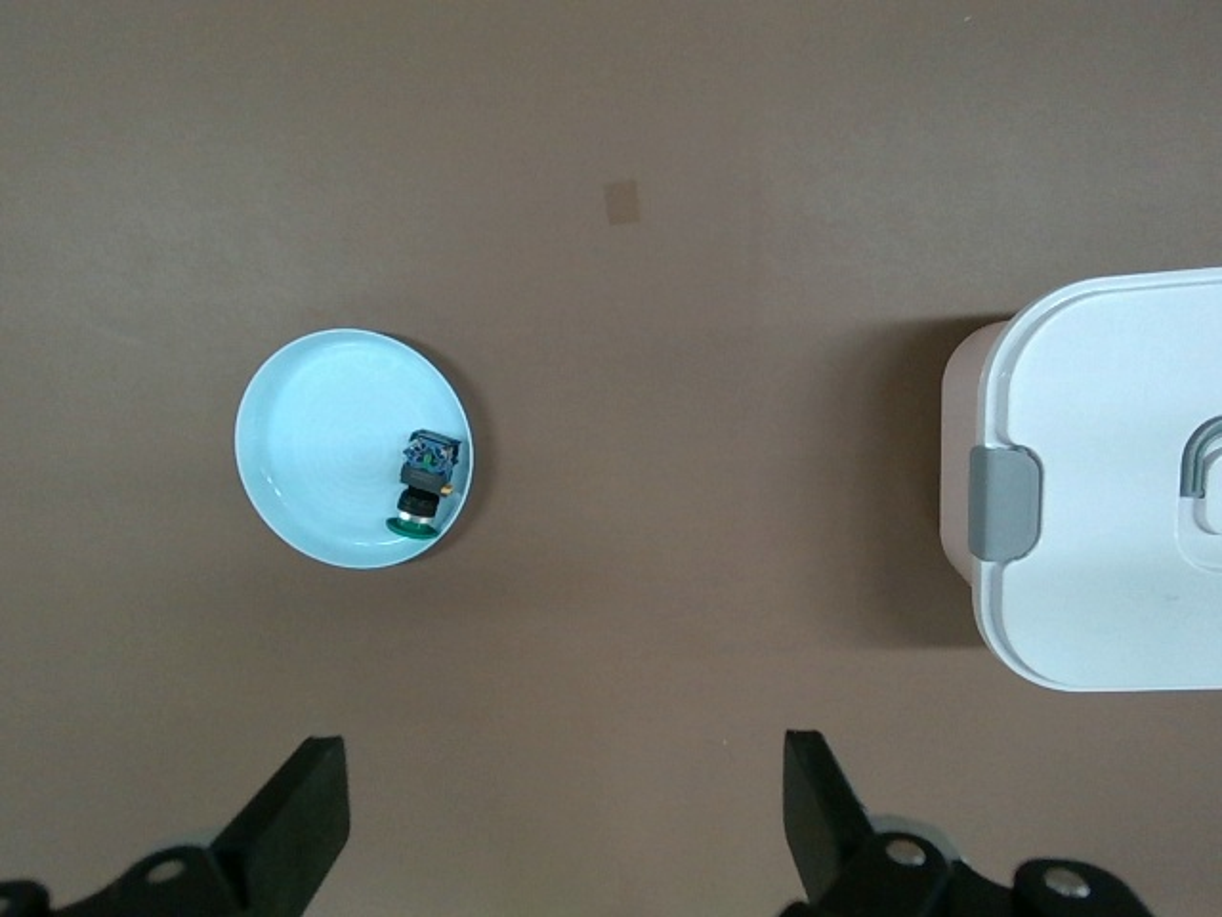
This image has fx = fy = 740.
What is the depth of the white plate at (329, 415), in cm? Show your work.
Physical size ≈ 18.1 cm
Opposite edges: (273, 529), (434, 368)
Size in pixels = √((434 - 273)² + (529 - 368)²) = 228 px
Distance from the camera = focal length × physical size / size in pixels = 740 × 18.1 / 228 = 58.7 cm
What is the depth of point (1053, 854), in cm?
60.7
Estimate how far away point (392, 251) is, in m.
0.545
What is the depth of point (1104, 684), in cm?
42.3
